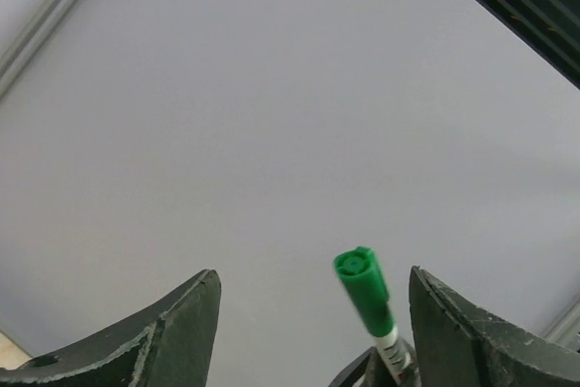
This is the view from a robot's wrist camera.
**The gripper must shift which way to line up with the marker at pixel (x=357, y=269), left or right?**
Easy: right.

